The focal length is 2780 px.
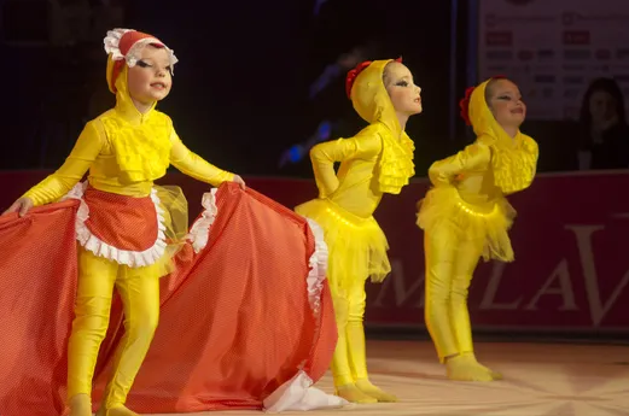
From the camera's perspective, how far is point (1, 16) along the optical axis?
21.3 metres

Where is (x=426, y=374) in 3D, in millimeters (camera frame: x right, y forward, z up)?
(611, 15118, -907)

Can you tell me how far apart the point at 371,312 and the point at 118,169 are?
26.5 ft

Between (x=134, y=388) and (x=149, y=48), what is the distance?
162cm

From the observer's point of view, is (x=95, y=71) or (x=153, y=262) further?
(x=95, y=71)

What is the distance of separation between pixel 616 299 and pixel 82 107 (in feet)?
15.0

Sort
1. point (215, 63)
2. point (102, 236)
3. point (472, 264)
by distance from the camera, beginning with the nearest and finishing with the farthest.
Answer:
point (102, 236) < point (472, 264) < point (215, 63)

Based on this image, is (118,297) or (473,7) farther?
(473,7)

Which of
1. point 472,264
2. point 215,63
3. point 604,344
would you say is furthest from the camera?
point 215,63

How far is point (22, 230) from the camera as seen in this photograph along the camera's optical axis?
432 inches

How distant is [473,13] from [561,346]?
10.9 feet

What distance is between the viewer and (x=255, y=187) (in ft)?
62.2

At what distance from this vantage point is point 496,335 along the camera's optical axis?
60.6 ft

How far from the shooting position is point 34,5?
828 inches

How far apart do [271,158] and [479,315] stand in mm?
3301

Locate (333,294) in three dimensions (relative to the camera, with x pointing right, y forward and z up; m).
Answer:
(0.09, 12.55, -0.39)

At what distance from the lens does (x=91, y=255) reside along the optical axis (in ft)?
35.6

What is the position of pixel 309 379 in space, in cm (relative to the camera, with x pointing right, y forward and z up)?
(-2, 1208, -75)

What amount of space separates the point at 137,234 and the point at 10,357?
2.28 feet

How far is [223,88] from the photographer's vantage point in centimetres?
2133

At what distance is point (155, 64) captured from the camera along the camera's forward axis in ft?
36.4

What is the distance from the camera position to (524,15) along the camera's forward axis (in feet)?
66.1

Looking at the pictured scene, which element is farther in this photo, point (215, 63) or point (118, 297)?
point (215, 63)
